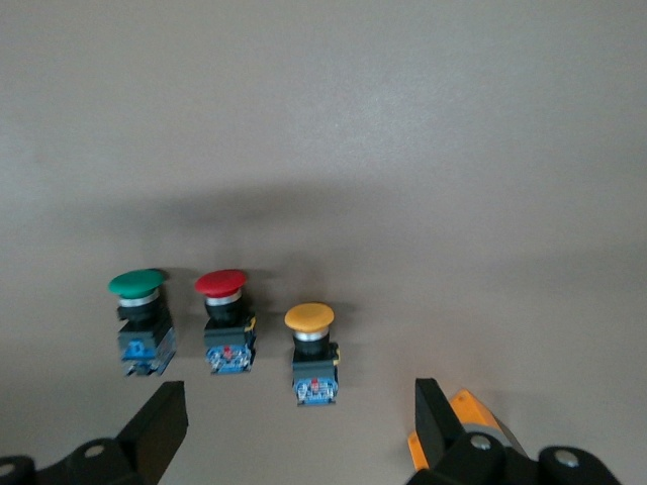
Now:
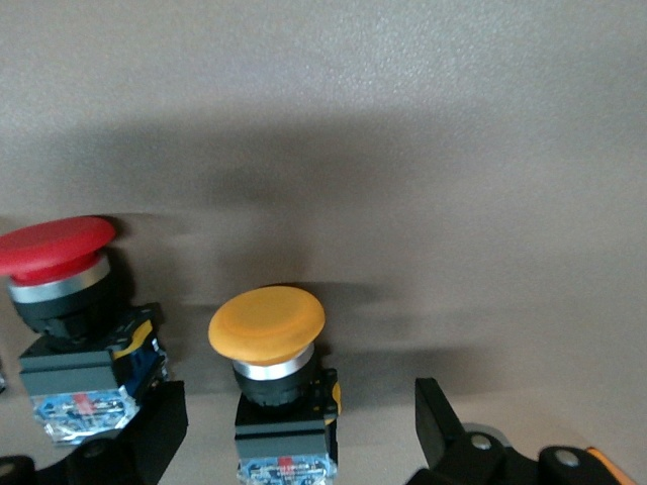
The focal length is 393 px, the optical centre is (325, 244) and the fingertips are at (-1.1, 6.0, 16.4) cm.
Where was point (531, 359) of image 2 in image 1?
[430, 340]
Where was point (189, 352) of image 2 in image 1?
[267, 334]
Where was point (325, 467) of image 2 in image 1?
[332, 385]
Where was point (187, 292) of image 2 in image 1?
[269, 306]
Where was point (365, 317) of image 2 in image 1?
[351, 318]
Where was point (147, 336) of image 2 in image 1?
[254, 324]
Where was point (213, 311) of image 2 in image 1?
[283, 313]
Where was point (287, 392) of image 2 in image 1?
[317, 348]
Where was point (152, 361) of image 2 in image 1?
[252, 336]
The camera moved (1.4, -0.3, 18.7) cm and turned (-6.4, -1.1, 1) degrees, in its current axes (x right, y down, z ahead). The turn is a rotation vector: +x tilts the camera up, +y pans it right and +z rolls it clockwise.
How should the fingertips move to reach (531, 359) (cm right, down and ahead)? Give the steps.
Match in image 1: (430, 340)
Lens distortion: small
With the camera's turn undone = (430, 340) rotated by (6.4, 1.1, -1) degrees = (437, 293)
Parallax in x = 437 - 531 = -94 px
Pixels from centre = 437 - 325 = 112 px
Depth = (focal length * move right - pixels from centre * move ahead) / parallax = (393 * 1.4 - 112 * 18.7) / (-94) = (550.2 - 2094.4) / (-94) = -1544.2 / (-94) = 16.4 cm
Right of the camera = (x - centre x) * depth / focal length = (531 - 325) * 16.4 / 393 = 8.6 cm
Down from the camera = (y - centre y) * depth / focal length = (359 - 244) * 16.4 / 393 = 4.8 cm
Offset = (right, down, depth) - fingertips = (8.6, 4.8, 16.4) - (-1.1, 6.0, 16.4) = (9.7, -1.2, 0.0) cm
If I closed now, would that point be between the fingertips? no
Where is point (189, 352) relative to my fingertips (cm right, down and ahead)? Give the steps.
Match in image 1: (267, 334)
Lens distortion: small
With the camera's turn undone = (267, 334) rotated by (6.4, 1.1, -1) degrees = (277, 290)
Parallax in x = 277 - 189 = 88 px
Pixels from centre = 277 - 325 = -48 px
Depth = (focal length * move right - pixels from centre * move ahead) / parallax = (393 * 1.4 - (-48) * 18.7) / 88 = (550.2 - (-897.6)) / 88 = 1447.8 / 88 = 16.5 cm
Right of the camera = (x - centre x) * depth / focal length = (189 - 325) * 16.5 / 393 = -5.7 cm
Down from the camera = (y - centre y) * depth / focal length = (352 - 244) * 16.5 / 393 = 4.5 cm
Offset = (right, down, depth) - fingertips = (-5.7, 4.5, 16.5) - (-1.1, 6.0, 16.4) = (-4.6, -1.5, 0.1) cm
If I closed now, would that point be between the fingertips? maybe
